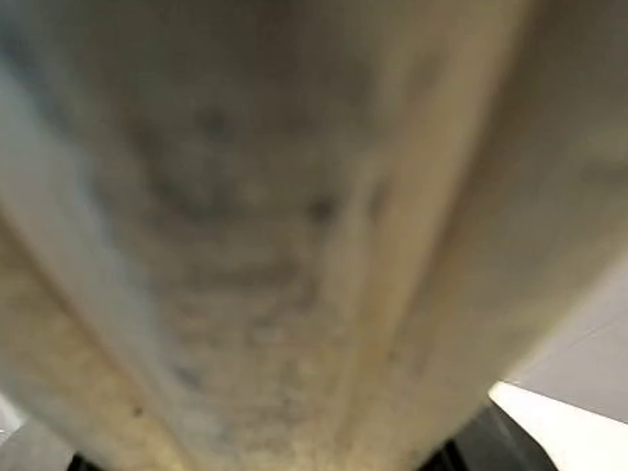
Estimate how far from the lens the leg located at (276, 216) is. 4.7 centimetres.
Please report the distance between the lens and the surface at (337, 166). 4.6 centimetres.
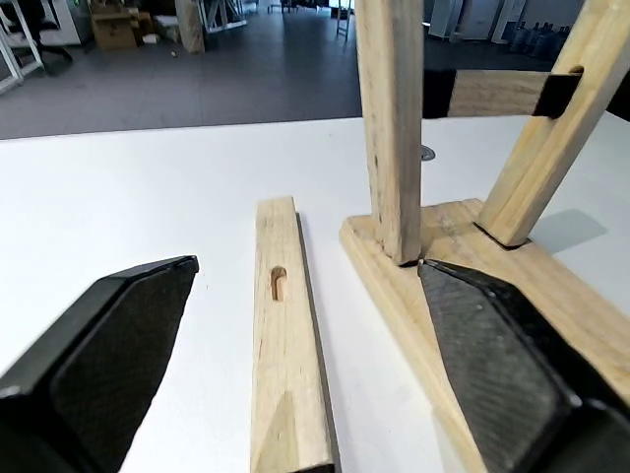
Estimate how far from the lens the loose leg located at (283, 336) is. 16.4 centimetres.
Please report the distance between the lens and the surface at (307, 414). 13.5 centimetres.
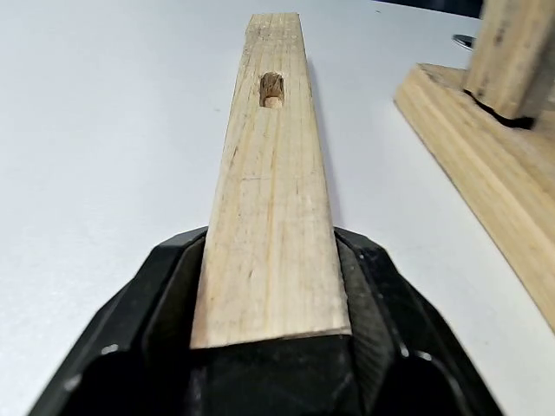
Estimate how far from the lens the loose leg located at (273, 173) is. 9.5 centimetres.
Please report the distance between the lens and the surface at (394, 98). 18.2 centimetres.
